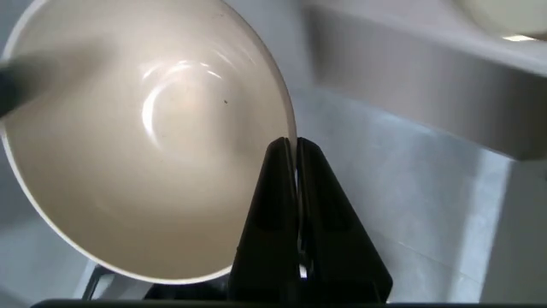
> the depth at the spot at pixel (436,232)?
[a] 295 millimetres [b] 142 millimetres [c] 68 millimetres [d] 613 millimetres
d
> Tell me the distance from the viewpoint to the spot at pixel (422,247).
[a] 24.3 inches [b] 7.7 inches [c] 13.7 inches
a
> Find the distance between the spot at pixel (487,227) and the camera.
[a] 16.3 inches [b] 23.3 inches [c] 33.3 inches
b
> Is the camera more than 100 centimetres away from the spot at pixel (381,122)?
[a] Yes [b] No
b
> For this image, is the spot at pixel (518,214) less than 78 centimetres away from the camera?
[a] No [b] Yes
b
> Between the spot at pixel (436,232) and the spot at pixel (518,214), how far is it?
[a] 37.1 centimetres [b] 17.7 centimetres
b
